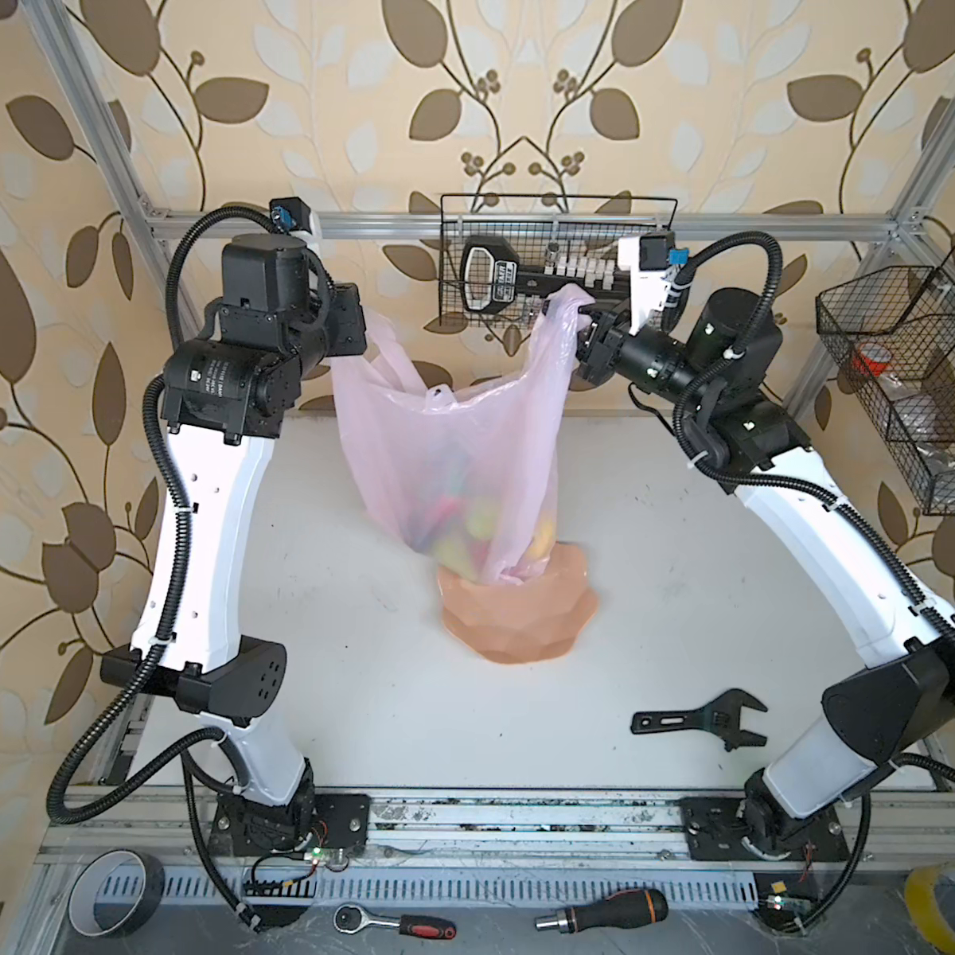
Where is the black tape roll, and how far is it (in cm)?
(111, 893), 71.7 cm
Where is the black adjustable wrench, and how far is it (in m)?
(723, 713), 0.834 m
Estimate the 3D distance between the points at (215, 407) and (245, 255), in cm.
11.5
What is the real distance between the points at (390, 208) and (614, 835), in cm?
96.0
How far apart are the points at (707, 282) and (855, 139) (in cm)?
27.3
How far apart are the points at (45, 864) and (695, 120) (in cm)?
130.8
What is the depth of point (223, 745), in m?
0.529
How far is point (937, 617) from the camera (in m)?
0.433
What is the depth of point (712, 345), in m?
0.508
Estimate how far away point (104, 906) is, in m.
0.700
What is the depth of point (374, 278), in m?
1.019
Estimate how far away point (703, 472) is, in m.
0.534
